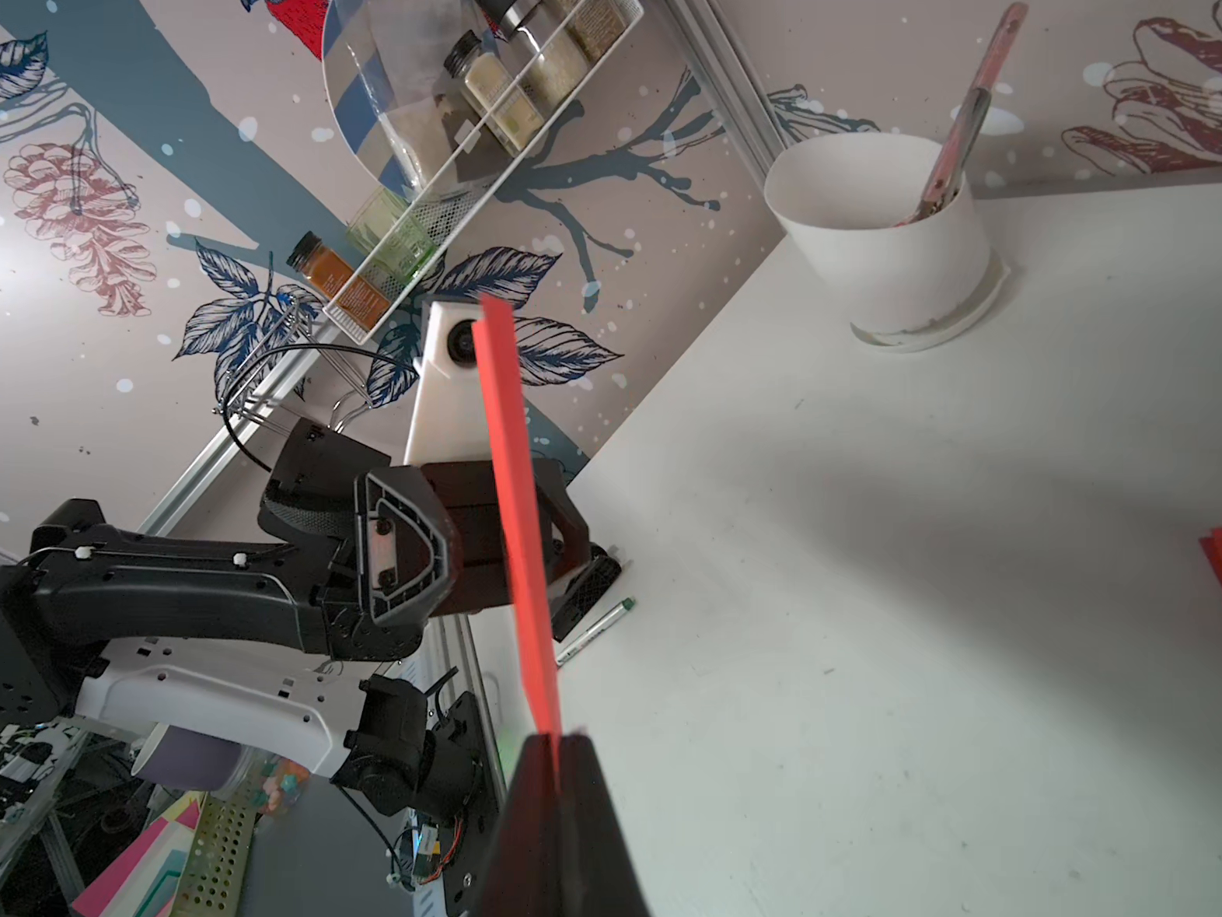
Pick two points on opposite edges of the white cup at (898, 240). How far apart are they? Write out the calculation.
Actual span ~ 19.2 cm
Opposite edges: (827, 135), (960, 332)
Span in pixels = sqrt((960 - 827)**2 + (332 - 135)**2) = 238 px
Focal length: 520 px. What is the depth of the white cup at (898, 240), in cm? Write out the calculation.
Depth = focal length * actual span / span in pixels = 520 * 19.2 / 238 = 41.9 cm
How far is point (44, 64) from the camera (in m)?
0.52
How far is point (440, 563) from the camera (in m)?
0.20
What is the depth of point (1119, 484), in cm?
30.9
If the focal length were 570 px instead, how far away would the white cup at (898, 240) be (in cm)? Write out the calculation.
Depth = focal length * actual span / span in pixels = 570 * 19.2 / 238 = 46.0 cm
